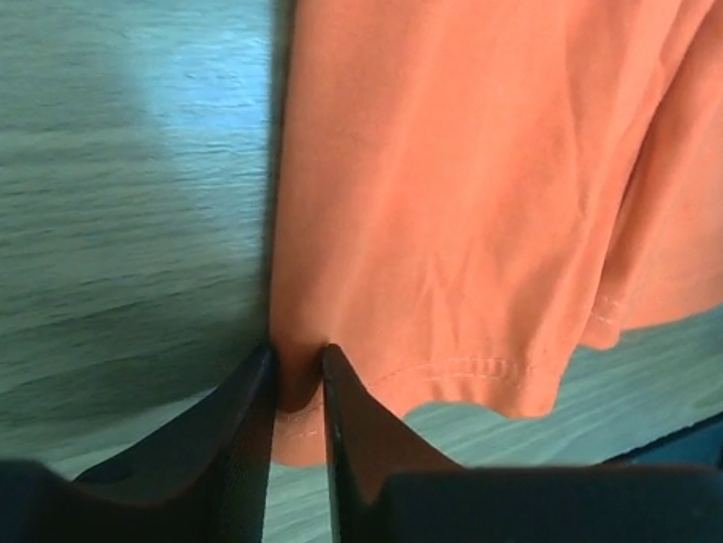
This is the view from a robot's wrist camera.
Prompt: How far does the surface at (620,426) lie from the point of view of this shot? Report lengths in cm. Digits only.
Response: 28.6

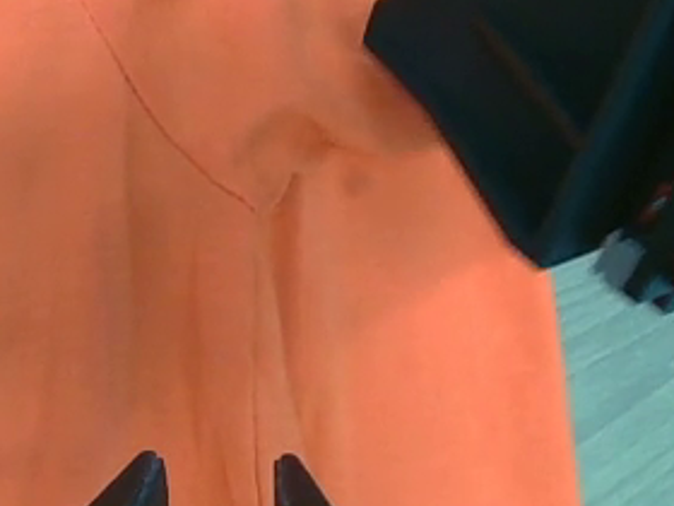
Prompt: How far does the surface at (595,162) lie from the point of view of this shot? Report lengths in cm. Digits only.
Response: 16.0

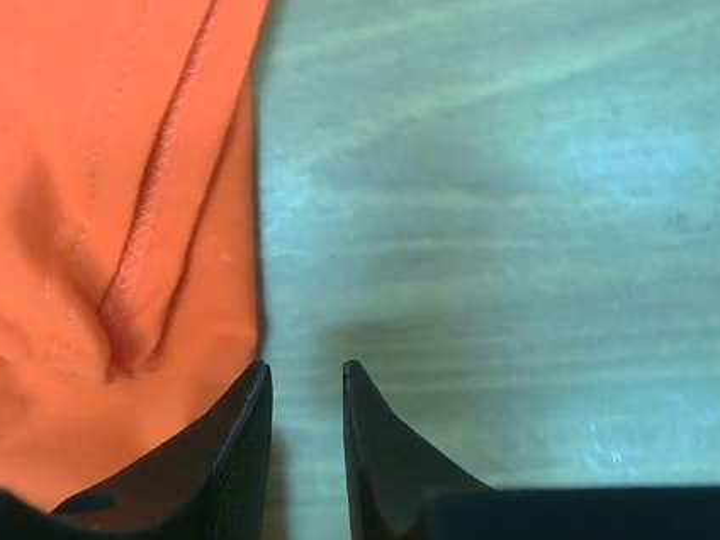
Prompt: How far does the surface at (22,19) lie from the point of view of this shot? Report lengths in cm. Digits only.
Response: 16.6

